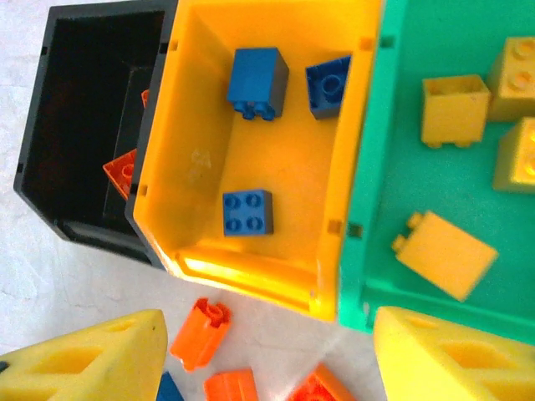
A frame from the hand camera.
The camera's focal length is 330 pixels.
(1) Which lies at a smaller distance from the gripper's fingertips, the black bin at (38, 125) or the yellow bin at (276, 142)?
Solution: the yellow bin
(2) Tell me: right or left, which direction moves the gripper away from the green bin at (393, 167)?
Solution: left
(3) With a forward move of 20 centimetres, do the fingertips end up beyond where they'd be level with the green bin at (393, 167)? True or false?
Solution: true
